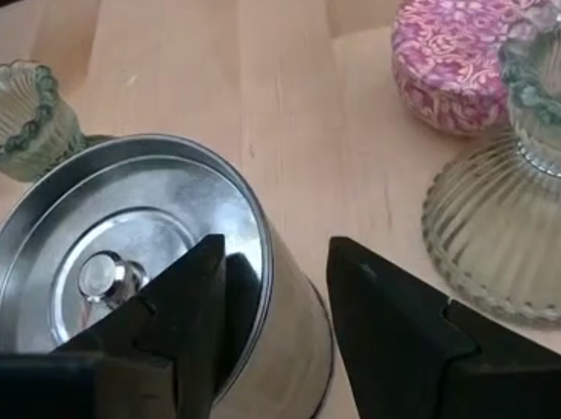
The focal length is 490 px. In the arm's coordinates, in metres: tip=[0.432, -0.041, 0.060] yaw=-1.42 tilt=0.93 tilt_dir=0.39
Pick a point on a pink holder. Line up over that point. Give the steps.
Pink holder: pixel (469, 18)
Where the gripper would land: (275, 257)
Gap right in the image ≈ 0.064 m
Gap up in the image ≈ 0.086 m
Image right, in the arm's axes = (cos(yaw), sin(yaw)) = (cos(-1.42), sin(-1.42)) = (0.150, -0.989)
Image up, in the arm's axes = (-sin(yaw), cos(yaw)) = (0.989, 0.150)
Move = gap right × image right + gap up × image up = 0.064 × (0.150, -0.989) + 0.086 × (0.989, 0.150) = (0.095, -0.050) m
New position = tip + move = (0.432, -0.041) + (0.095, -0.050) = (0.527, -0.091) m
Length of the move = √(0.095² + (-0.050)²) = 0.107 m
Already lined up (within 0.02 m)? 0.107 ≥ 0.02, so no
